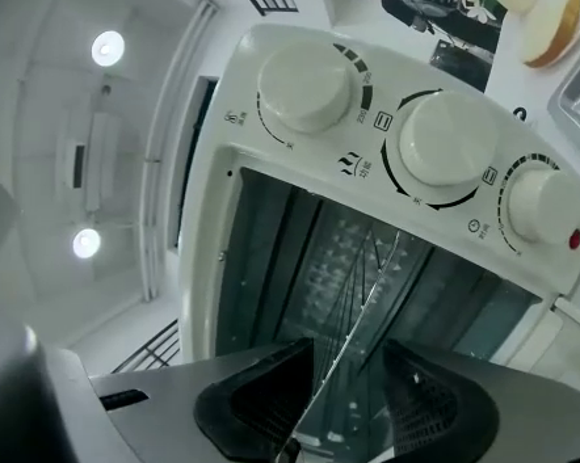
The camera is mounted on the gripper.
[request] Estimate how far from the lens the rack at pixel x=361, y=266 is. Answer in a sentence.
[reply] The rack at pixel x=361, y=266 appears at a camera distance of 33.0 cm.
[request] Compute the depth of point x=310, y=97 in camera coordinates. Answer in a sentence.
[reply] As far as I can tell, point x=310, y=97 is 7.7 cm from the camera.
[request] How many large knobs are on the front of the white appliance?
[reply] There are three knobs.
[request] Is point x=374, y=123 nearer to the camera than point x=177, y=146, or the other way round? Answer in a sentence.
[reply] Looking at point x=177, y=146 and point x=374, y=123, what sits nearer the lens is point x=374, y=123.
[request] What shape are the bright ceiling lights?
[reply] Round
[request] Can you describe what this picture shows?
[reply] A gripper with dark fingers is in front of a white toaster oven that has control knobs and a wire rack, in a room with lights on the ceiling.
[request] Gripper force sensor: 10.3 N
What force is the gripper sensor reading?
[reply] 10.3 N
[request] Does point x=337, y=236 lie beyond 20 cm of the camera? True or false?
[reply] True
